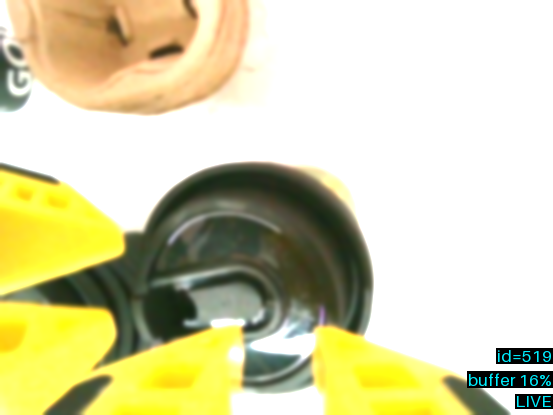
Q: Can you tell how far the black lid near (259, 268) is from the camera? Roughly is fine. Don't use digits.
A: One hundred six millimetres.
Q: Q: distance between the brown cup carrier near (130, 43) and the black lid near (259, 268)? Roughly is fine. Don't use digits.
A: One hundred sixty-five millimetres.
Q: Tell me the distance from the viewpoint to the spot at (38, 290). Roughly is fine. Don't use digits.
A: One hundred eighty-two millimetres.
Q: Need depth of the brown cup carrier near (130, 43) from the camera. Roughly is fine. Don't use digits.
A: One hundred ninety-five millimetres.
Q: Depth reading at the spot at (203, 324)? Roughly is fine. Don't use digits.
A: One hundred sixteen millimetres.
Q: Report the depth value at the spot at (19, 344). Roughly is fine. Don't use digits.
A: Ninety-five millimetres.
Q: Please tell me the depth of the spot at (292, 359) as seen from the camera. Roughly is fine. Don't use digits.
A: One hundred ten millimetres.
